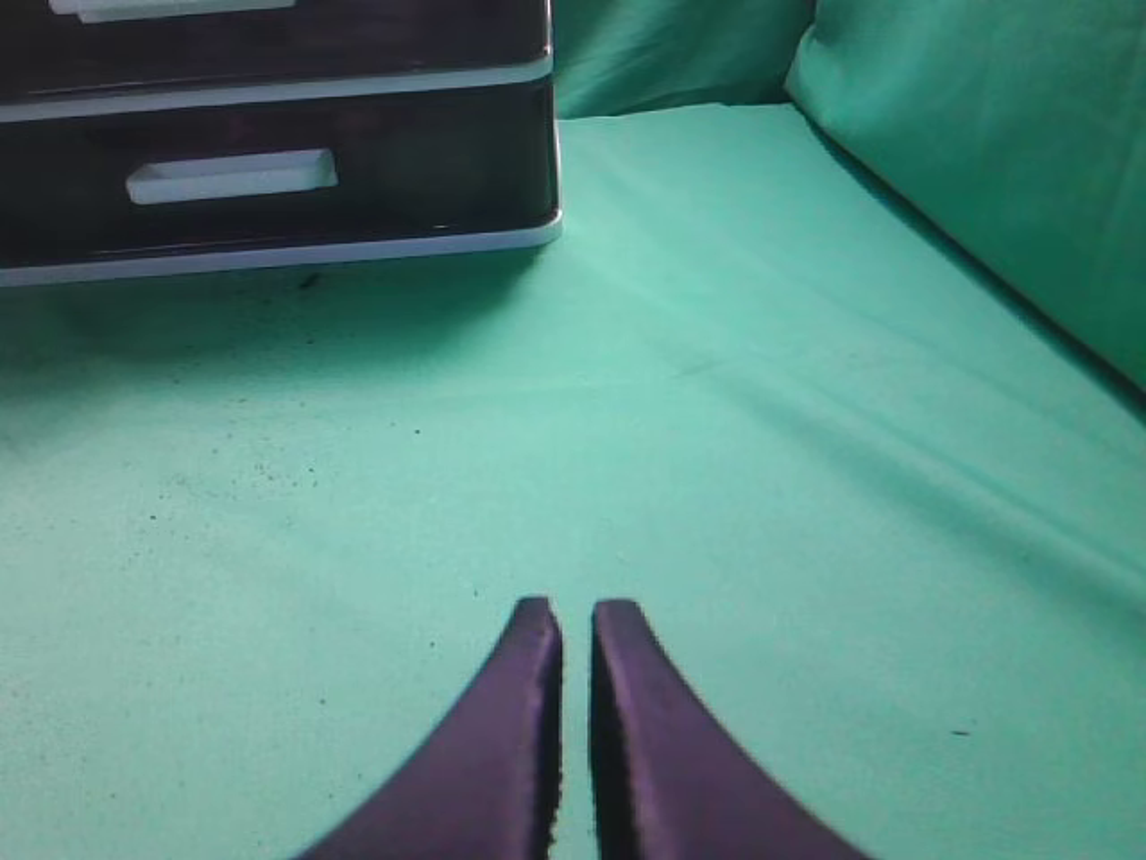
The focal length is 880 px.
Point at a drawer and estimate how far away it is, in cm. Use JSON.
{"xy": [455, 162], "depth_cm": 46.7}
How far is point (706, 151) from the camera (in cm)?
59.0
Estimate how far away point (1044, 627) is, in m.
0.28
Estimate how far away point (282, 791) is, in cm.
25.5
